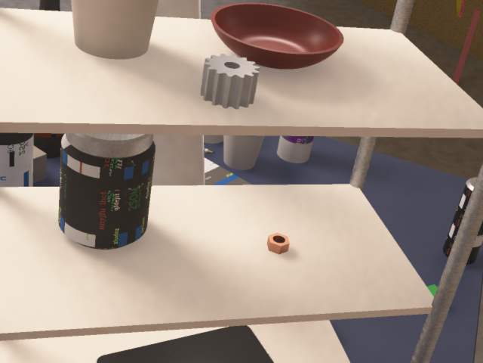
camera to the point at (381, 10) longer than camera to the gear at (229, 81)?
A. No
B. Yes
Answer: B. Yes
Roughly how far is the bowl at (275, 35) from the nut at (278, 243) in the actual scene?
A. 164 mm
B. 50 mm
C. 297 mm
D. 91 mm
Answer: A. 164 mm
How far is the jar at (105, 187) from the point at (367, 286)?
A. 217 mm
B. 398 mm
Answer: A. 217 mm
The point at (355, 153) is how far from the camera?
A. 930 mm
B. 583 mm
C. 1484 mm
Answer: C. 1484 mm
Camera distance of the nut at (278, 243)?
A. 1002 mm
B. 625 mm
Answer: B. 625 mm
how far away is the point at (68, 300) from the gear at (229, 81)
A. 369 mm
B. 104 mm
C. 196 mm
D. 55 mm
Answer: C. 196 mm
